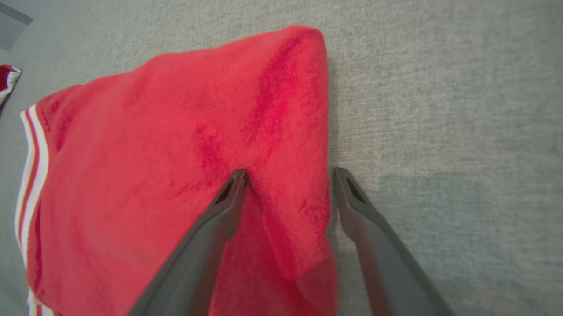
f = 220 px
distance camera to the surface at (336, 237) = 95 millimetres
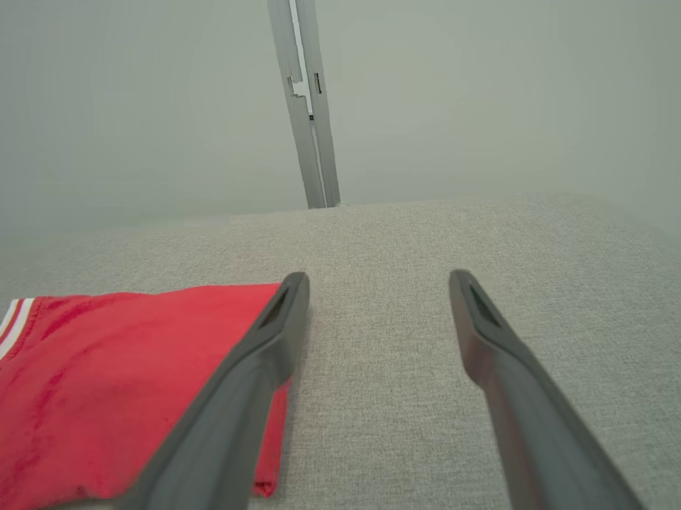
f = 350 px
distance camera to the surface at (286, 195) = 774 millimetres
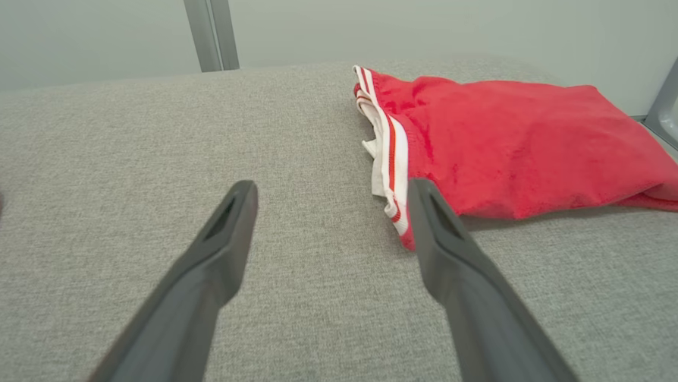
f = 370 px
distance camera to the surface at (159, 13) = 610 millimetres
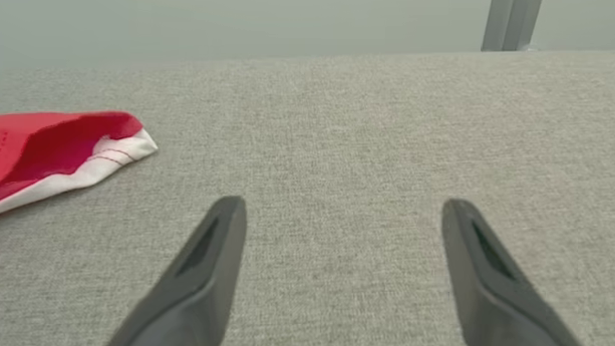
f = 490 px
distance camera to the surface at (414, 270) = 175 millimetres
